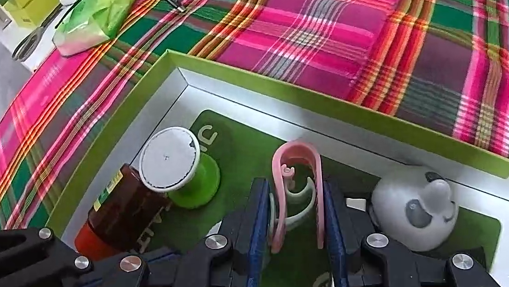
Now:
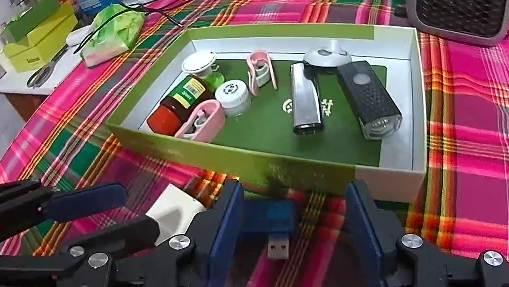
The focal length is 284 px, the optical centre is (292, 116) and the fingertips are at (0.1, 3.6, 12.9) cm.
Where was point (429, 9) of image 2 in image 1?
out of view
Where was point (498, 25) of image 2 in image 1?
out of view
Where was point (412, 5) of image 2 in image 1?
out of view
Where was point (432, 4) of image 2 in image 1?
out of view
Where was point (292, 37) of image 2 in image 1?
[360, 127]
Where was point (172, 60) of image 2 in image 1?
[145, 104]
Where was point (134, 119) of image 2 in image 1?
[79, 218]
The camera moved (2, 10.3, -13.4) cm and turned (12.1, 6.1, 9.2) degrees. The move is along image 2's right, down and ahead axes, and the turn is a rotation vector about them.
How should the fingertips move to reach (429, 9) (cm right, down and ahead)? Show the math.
Same point in image 1: out of view, so can't triangulate
Estimated depth ≈ 24.1 cm
Right of the camera ≈ 13.5 cm
Down from the camera ≈ -10.4 cm
Offset = (right, down, depth) − fingertips = (13.5, -10.4, 24.1) − (0.1, 3.6, 12.9) = (13.4, -14.0, 11.2) cm
Would closing now pinch that exact spot? no
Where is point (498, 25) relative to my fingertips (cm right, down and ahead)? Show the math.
Same point in image 1: out of view, so can't triangulate
Estimated depth ≈ 21.1 cm
Right of the camera ≈ 20.0 cm
Down from the camera ≈ -8.8 cm
Offset = (right, down, depth) − fingertips = (20.0, -8.8, 21.1) − (0.1, 3.6, 12.9) = (19.9, -12.4, 8.2) cm
Would closing now pinch that exact spot? no
